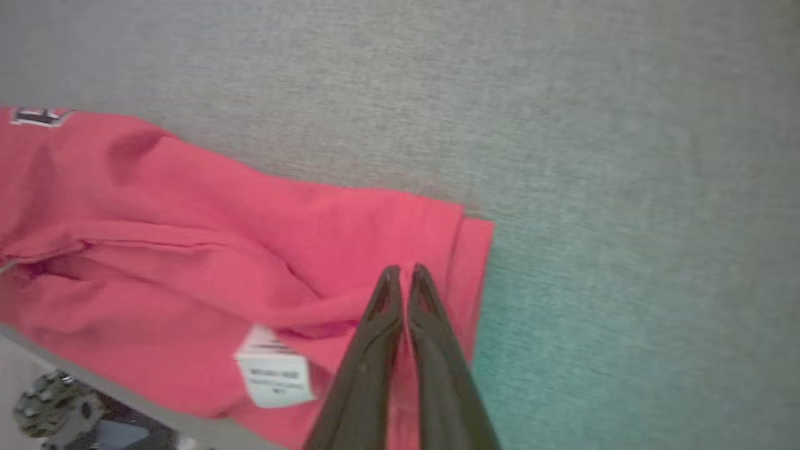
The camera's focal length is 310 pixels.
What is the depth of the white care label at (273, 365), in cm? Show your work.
Real size ≈ 3.3 cm
Edges: (259, 325), (287, 406)
Size in pixels = √((287 − 259)² + (406 − 325)²) = 86 px
Depth = focal length × real size / size in pixels = 310 × 3.3 / 86 = 11.9 cm
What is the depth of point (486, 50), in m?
0.127
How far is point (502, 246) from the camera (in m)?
0.123
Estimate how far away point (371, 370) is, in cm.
6.6
